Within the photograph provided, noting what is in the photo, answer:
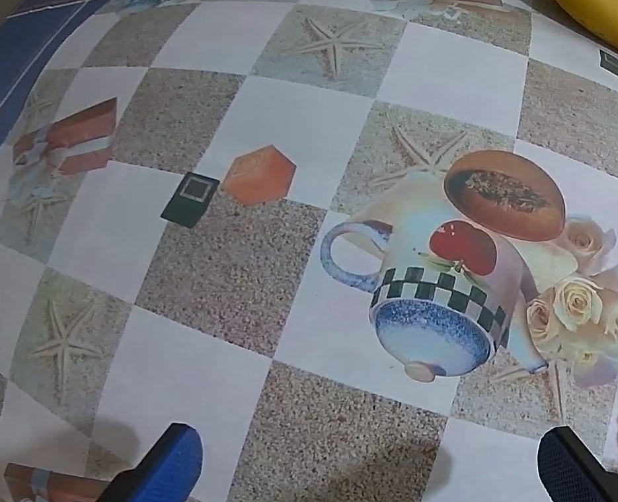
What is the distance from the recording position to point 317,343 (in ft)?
0.476

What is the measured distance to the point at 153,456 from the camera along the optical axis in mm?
89

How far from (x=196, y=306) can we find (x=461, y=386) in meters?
0.106

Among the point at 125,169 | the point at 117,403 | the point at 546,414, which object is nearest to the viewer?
the point at 546,414

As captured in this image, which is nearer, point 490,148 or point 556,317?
point 556,317

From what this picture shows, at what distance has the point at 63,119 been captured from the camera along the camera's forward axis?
0.217 m

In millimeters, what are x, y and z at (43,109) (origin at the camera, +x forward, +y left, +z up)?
(226, 186, 103)

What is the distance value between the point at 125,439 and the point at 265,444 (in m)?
0.062

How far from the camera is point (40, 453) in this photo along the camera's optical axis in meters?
0.145

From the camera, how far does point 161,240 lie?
0.563 ft

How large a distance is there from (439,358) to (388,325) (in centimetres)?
2.2

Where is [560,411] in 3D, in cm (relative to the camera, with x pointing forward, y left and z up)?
(12.1, -9.2, -5.8)

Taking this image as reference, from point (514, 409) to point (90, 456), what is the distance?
0.175 metres

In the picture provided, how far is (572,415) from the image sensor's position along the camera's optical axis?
0.391 feet

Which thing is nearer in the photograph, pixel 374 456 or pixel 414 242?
pixel 374 456

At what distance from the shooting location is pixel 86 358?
6.21 inches

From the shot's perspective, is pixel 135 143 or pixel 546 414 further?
pixel 135 143

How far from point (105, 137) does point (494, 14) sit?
234 millimetres

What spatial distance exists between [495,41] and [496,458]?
207mm

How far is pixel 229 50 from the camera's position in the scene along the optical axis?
20.7 centimetres

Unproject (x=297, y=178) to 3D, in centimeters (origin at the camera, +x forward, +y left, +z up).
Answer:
(17.1, 0.5, 3.1)

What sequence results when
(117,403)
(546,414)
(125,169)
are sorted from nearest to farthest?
(546,414), (117,403), (125,169)

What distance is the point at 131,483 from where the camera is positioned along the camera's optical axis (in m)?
0.076
